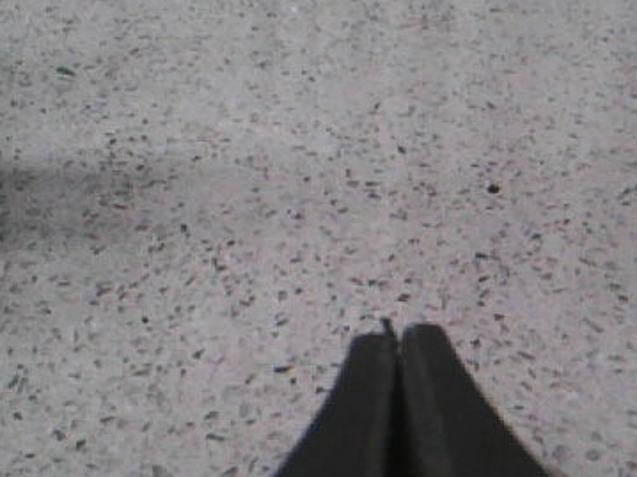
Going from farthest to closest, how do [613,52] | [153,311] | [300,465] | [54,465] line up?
[613,52] > [153,311] > [54,465] > [300,465]

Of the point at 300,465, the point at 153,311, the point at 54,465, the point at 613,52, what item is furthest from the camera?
the point at 613,52

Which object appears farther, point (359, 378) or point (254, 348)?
point (254, 348)

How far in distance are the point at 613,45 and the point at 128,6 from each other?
157 millimetres

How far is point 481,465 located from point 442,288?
0.353 ft

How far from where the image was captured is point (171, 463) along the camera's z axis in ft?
0.518

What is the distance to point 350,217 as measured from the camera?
206 mm

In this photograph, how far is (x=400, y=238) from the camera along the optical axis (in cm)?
19.9

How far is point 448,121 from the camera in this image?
0.234 m

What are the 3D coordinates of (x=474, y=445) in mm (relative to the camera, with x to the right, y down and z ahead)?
(15, 20, 84)

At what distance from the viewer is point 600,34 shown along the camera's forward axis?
26.9cm

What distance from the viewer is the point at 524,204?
208 mm

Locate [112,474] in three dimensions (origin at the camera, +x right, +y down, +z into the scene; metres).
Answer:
(-0.035, 0.040, 0.157)

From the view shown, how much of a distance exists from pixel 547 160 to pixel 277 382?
0.096 metres

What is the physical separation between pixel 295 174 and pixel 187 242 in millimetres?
34

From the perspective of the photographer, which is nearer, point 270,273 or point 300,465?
point 300,465

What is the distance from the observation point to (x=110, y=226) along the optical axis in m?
0.205

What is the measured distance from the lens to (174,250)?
0.198 m

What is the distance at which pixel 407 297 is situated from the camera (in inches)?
7.31

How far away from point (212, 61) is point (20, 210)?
0.251ft

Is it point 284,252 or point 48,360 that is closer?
point 48,360

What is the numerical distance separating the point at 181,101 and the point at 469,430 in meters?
0.173

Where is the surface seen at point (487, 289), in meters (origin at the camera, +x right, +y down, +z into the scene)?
(0.036, 0.011, 0.187)
